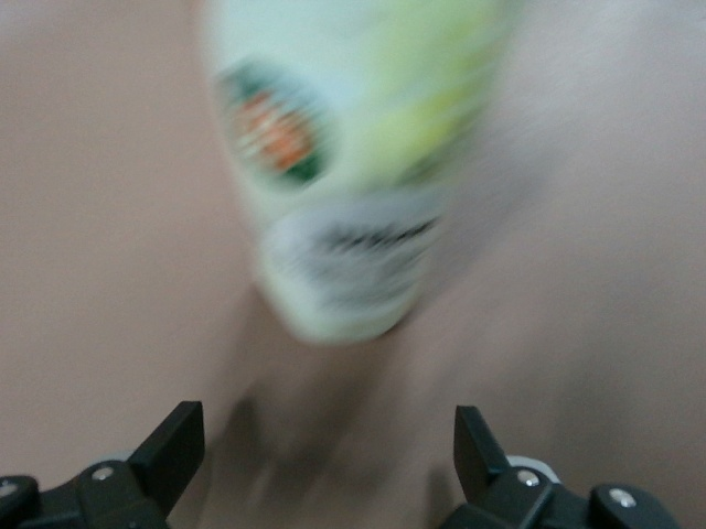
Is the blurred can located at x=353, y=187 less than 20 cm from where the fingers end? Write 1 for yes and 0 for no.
1

